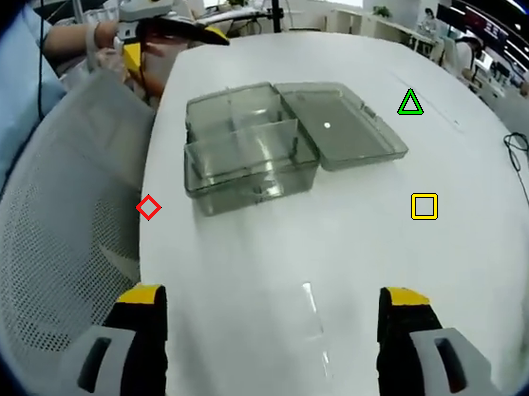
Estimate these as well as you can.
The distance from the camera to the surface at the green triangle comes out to 11.7 inches.
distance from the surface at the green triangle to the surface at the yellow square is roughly 10.7 inches
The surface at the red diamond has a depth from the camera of 7.9 inches.
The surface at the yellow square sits 6.9 inches from the camera.
